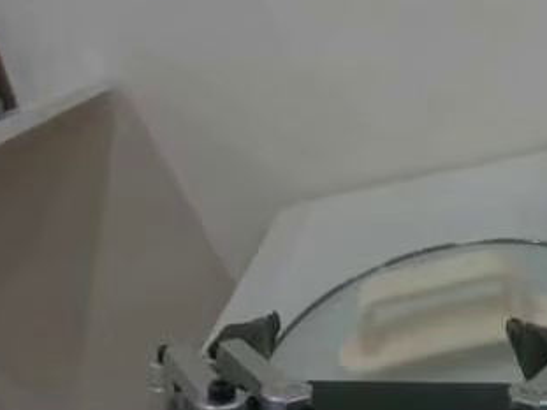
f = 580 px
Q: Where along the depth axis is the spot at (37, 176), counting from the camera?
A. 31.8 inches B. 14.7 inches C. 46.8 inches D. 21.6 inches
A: A.
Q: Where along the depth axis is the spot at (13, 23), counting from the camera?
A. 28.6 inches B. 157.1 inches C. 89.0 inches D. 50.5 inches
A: A.
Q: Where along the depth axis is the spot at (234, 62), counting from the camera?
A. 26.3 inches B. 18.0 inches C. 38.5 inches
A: A.
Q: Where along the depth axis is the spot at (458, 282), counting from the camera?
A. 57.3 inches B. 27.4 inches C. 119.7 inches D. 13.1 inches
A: D.
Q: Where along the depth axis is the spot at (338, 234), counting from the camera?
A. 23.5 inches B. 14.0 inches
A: A.
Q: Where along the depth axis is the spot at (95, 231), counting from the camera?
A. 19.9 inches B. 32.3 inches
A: B.
